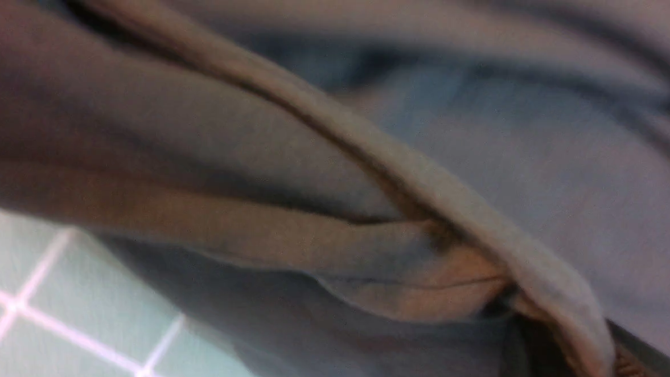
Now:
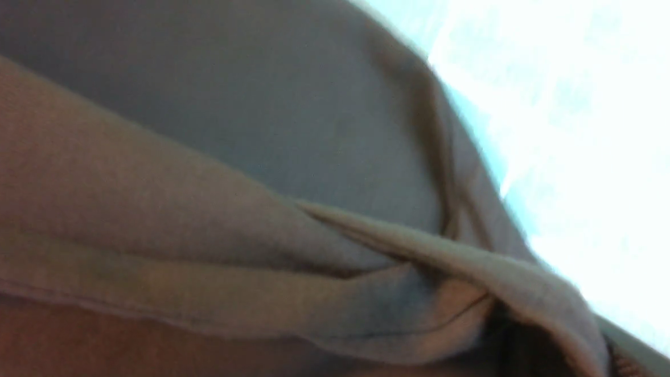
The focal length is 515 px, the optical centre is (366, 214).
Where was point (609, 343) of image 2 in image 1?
on the gripper
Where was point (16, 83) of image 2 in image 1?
out of view
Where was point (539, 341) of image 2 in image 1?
on the gripper
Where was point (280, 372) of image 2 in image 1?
out of view
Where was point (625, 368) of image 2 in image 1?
on the gripper
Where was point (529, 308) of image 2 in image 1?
on the gripper
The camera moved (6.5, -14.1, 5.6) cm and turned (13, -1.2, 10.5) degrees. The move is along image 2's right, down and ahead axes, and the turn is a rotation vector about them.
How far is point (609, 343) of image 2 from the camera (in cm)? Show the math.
In image 1: it moves with the camera, so can't triangulate
Estimated depth: about 9.1 cm
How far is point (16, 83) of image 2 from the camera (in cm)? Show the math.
In image 1: out of view, so can't triangulate
Estimated depth: about 14.9 cm
